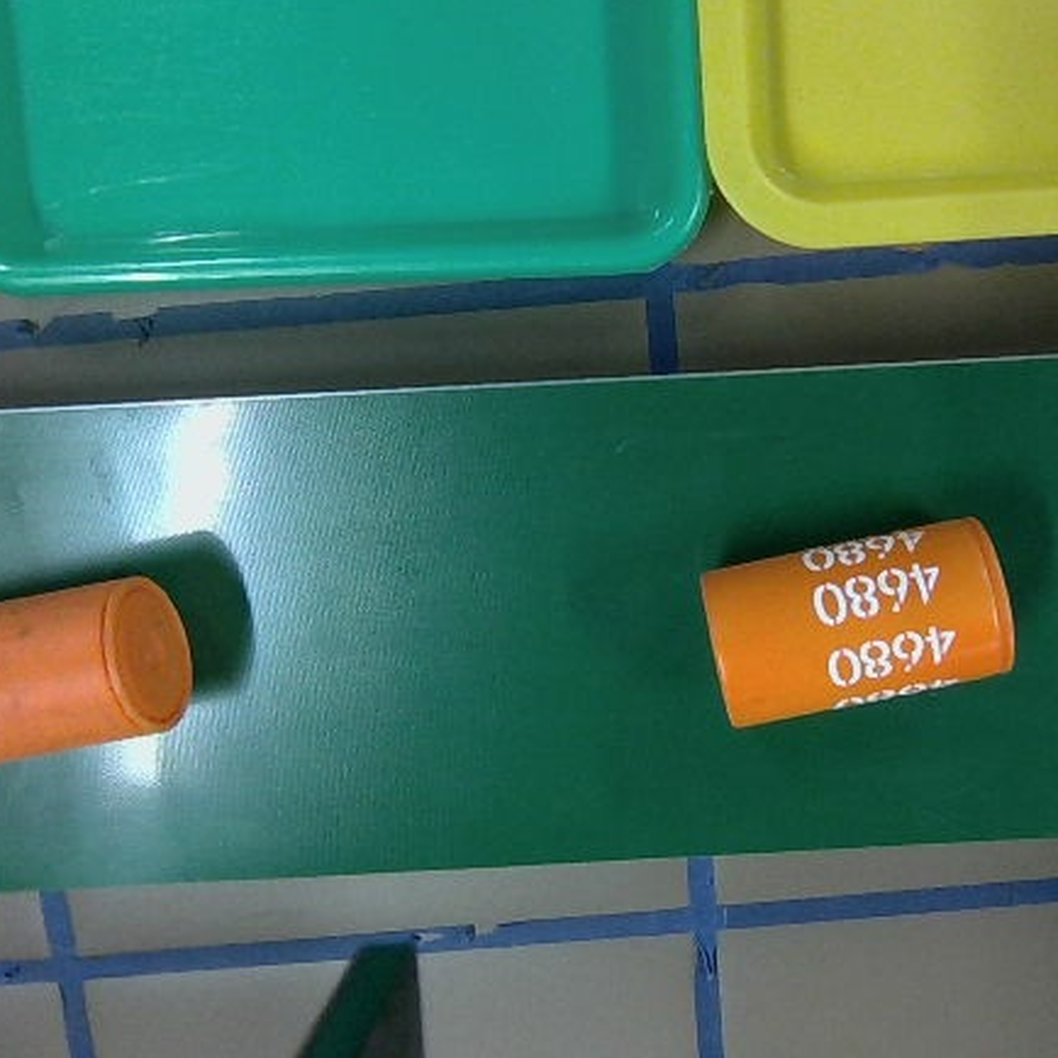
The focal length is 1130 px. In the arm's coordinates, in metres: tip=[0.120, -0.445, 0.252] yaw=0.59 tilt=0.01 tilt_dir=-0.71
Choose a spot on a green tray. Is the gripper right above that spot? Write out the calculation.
Green tray: pixel (135, 127)
Spot straight below the gripper: (713, 682)
Offset right in the picture ≈ -0.190 m
Offset up in the picture ≈ 0.184 m
Picture right, in the arm's axes = (cos(yaw), sin(yaw)) = (cos(0.59), sin(0.59)) = (0.831, 0.556)
Picture up, in the arm's axes = (-sin(yaw), cos(yaw)) = (-0.556, 0.831)
Move = offset right · picture right + offset up · picture up = -0.190 · (0.831, 0.556) + 0.184 · (-0.556, 0.831) = (-0.260, 0.047) m
Target = tip + move = (0.120, -0.445) + (-0.260, 0.047) = (-0.140, -0.398) m
Length of the move = √((-0.260)² + 0.047²) = 0.264 m
Lined up (within 0.02 m)? 0.264 ≥ 0.02, so no
